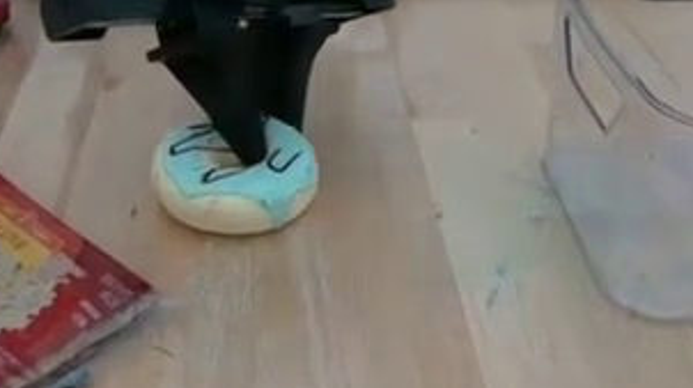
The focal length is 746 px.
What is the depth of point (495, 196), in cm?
39.8
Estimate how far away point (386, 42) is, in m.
0.517
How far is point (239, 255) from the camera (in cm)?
35.5
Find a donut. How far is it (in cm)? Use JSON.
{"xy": [239, 173], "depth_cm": 35.8}
